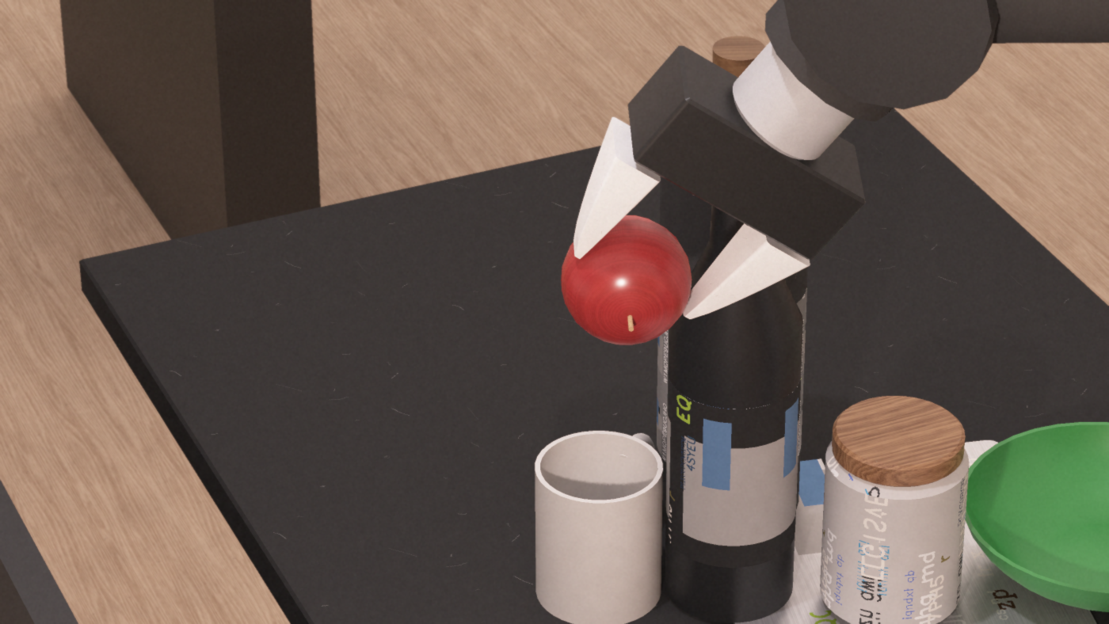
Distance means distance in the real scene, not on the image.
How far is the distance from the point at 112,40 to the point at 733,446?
2302 mm

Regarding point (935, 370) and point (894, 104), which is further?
point (935, 370)

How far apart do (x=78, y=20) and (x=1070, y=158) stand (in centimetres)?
121.2

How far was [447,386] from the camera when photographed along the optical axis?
2.31 metres

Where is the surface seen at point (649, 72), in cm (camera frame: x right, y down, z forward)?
(12.0, -30.2, 450.8)

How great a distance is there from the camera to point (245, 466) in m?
2.24

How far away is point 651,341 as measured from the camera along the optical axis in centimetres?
235.9

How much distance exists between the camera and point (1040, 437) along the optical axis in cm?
218.6

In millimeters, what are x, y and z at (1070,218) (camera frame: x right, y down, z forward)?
(605, -109, 4194)

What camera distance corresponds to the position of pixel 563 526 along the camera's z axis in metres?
2.06

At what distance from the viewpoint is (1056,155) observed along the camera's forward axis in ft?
14.18

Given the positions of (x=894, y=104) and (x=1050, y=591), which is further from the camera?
(x=1050, y=591)

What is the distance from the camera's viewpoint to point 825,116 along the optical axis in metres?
1.75

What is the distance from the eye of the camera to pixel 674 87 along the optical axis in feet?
5.80

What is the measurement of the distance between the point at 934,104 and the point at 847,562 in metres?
2.42

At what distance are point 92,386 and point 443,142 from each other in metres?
0.65

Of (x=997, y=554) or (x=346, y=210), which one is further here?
(x=346, y=210)
